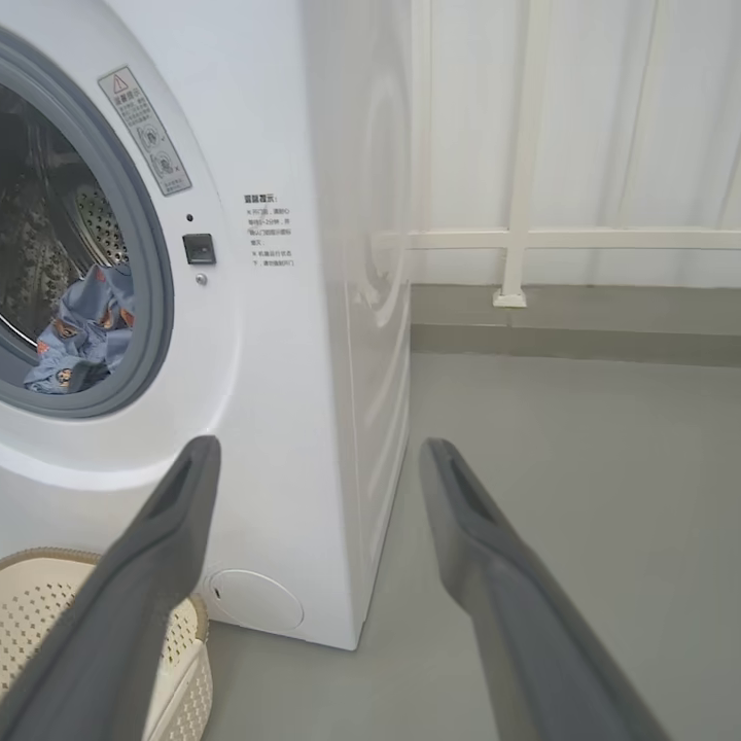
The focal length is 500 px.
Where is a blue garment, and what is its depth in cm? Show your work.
Pixel: (83, 341)
Opposite edges: (60, 393), (116, 266)
Size in pixels = √((116 − 60)² + (393 − 266)²) = 139 px
True size ≈ 15.6 cm
Depth = focal length × true size / size in pixels = 500 × 15.6 / 139 = 56.1 cm
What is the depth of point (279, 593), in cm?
55.8
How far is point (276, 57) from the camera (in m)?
0.284
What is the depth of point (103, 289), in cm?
58.4
